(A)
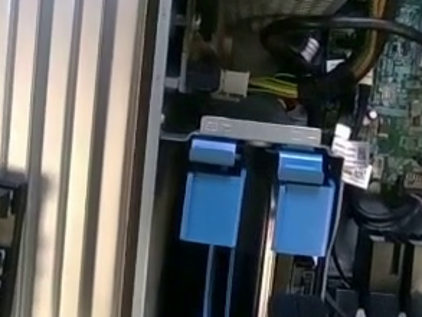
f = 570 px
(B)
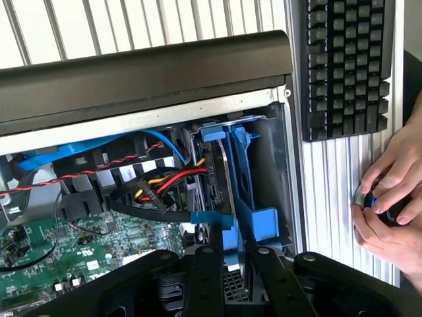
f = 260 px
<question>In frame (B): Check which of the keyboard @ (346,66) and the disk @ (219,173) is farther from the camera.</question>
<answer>Given the keyboard @ (346,66) and the disk @ (219,173), the farther one from the lens is the keyboard.</answer>
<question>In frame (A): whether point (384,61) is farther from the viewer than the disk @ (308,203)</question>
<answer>Yep.</answer>
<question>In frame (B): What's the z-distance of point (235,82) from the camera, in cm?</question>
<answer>From the lens, point (235,82) is about 16.9 cm away.</answer>
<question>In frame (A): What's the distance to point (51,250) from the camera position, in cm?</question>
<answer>Point (51,250) appears at a camera distance of 38.3 cm.</answer>
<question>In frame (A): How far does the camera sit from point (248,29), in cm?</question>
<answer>Point (248,29) lies at roughly 31.0 cm from the camera.</answer>
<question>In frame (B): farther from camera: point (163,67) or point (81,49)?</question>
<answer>Between point (163,67) and point (81,49), the more distant from the lens is point (81,49).</answer>
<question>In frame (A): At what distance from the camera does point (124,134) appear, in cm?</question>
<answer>The distance from the camera to point (124,134) is 37.3 cm.</answer>
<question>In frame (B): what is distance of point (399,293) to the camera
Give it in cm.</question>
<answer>The distance from the camera to point (399,293) is 7.6 cm.</answer>
